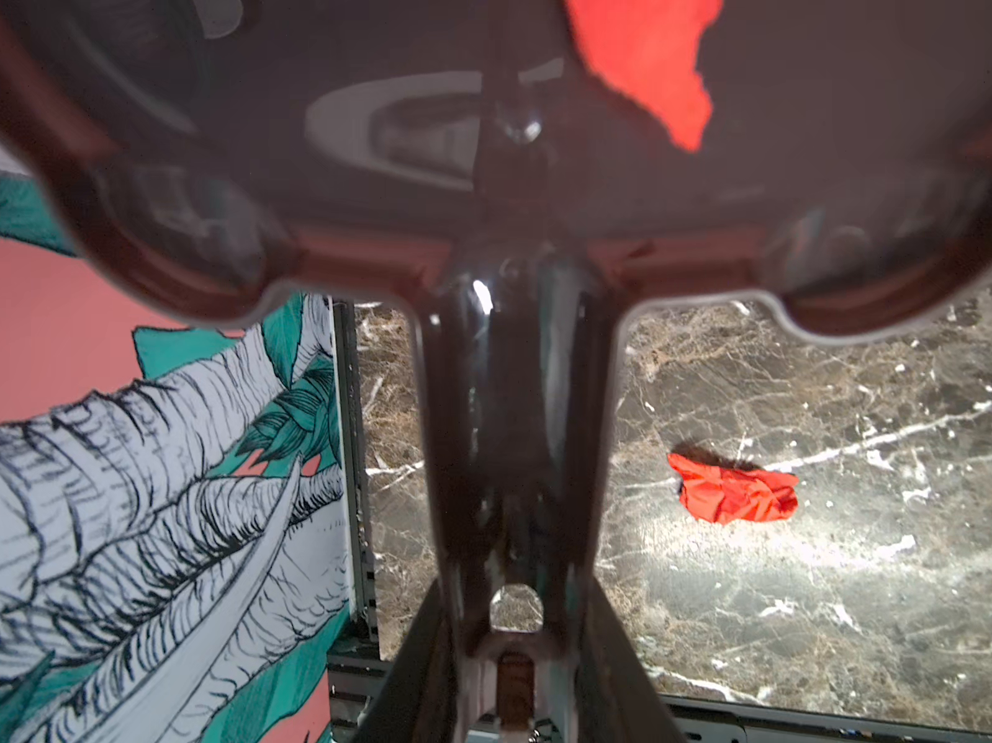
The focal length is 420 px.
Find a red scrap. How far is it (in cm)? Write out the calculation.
Position in the image: (724, 494)
Edge pixels: (725, 523), (735, 470)
Span in pixels = √((735 - 725)² + (523 - 470)²) = 54 px
True span ≈ 4.5 cm
Depth = focal length · true span / span in pixels = 420 · 4.5 / 54 = 35.0 cm
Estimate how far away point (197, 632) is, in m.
0.32
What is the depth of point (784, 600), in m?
0.36
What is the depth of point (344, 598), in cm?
49.6
